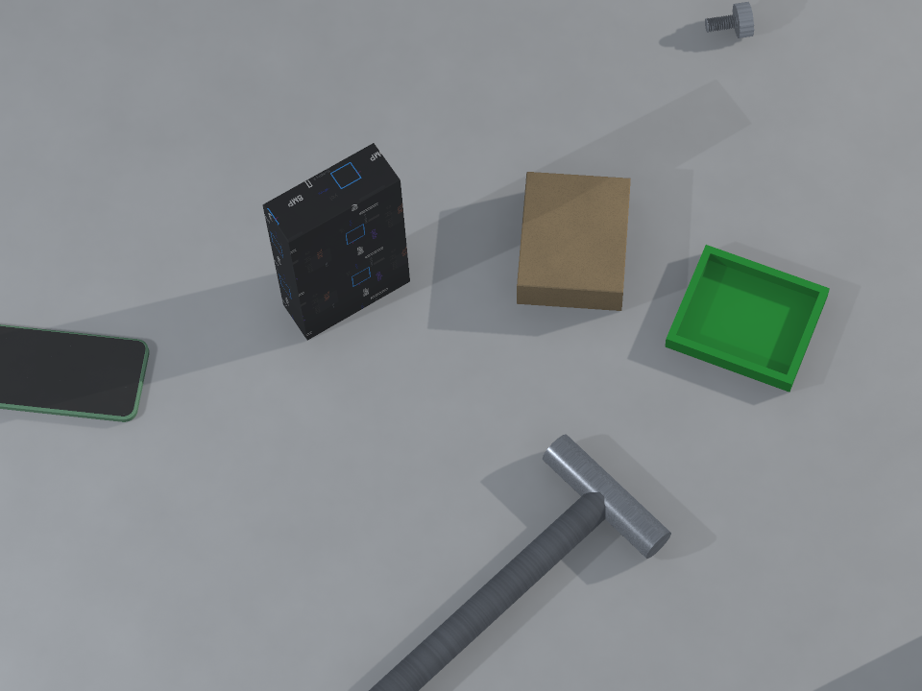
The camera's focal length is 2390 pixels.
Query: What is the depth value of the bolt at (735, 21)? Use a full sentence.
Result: Looking through the camera, the bolt at (735, 21) is about 6.4 feet away.
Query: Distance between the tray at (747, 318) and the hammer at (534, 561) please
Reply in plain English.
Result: Straight-line distance, the tray at (747, 318) to the hammer at (534, 561): 0.9 feet.
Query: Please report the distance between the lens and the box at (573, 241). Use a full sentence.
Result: The z-distance from the camera to the box at (573, 241) is 6.1 feet.
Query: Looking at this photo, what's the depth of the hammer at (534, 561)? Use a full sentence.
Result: The hammer at (534, 561) sits 5.8 feet from the camera.
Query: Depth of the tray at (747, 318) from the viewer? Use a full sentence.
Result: From the viewpoint of this photo, the tray at (747, 318) is 6.1 feet away.
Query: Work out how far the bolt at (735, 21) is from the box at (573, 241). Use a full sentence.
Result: The vector from the bolt at (735, 21) to the box at (573, 241) has a length of 0.8 feet.
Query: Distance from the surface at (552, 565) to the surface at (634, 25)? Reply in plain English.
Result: Straight-line distance, the surface at (634, 25) to the surface at (552, 565): 1.6 feet.
